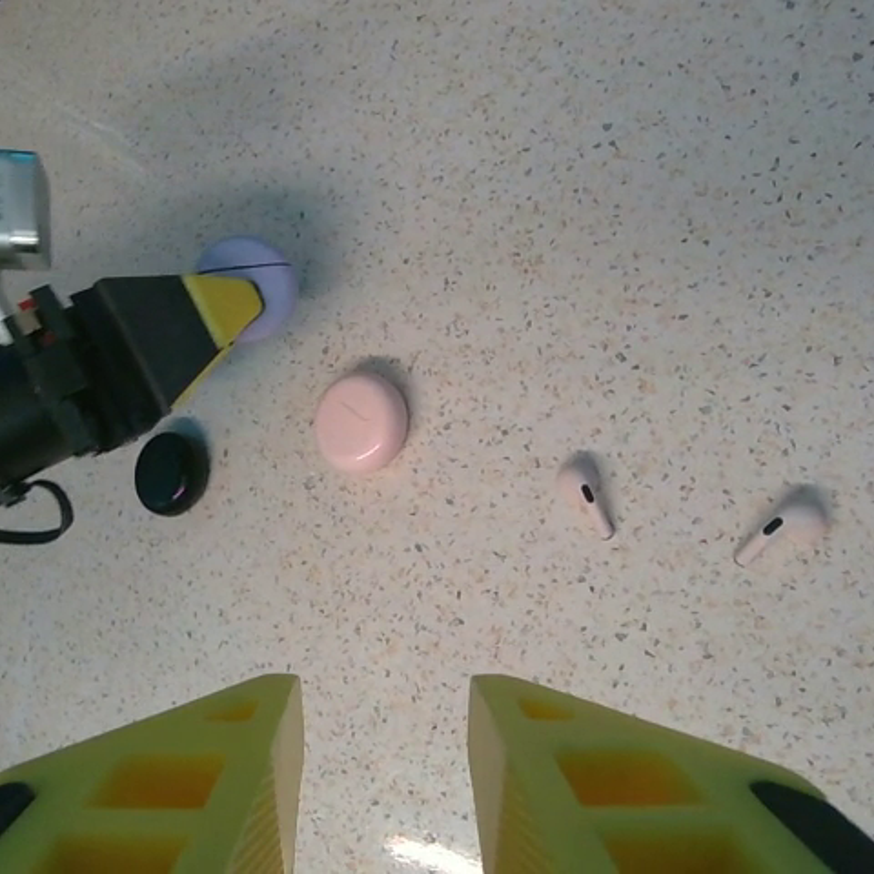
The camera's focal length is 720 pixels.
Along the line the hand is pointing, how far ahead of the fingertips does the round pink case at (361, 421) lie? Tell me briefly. Around 0.240 meters to go.
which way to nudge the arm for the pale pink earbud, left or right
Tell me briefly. right
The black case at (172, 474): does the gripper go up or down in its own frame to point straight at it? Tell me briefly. Move down.
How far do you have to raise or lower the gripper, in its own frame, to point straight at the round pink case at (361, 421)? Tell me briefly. It's 0.068 meters down in the gripper's frame.
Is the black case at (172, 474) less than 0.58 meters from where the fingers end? Yes.
